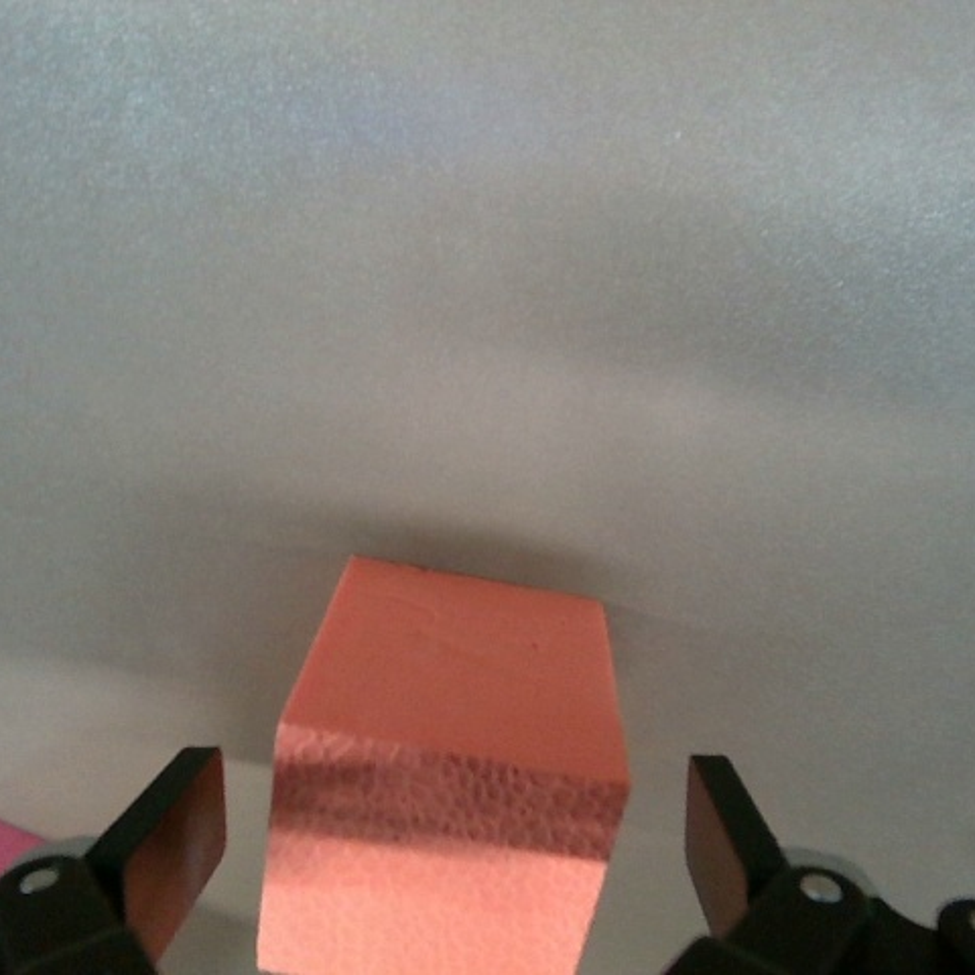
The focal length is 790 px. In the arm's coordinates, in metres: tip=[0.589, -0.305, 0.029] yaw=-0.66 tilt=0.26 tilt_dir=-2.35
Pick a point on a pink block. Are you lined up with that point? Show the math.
Pink block: pixel (451, 783)
Going straight down, the gripper lands at: (456, 793)
Gap right in the image ≈ 0.003 m
Gap up in the image ≈ 0.027 m
Image right, in the arm's axes = (cos(yaw), sin(yaw)) = (cos(-0.66), sin(-0.66)) = (0.790, -0.613)
Image up, in the arm's axes = (-sin(yaw), cos(yaw)) = (0.613, 0.790)
Move = gap right × image right + gap up × image up = 0.003 × (0.790, -0.613) + 0.027 × (0.613, 0.790) = (0.019, 0.019) m
New position = tip + move = (0.589, -0.305) + (0.019, 0.019) = (0.608, -0.286) m
Distance to move = √(0.019² + 0.019²) = 0.027 m
Lined up (within 0.02 m)? 0.027 ≥ 0.02, so no
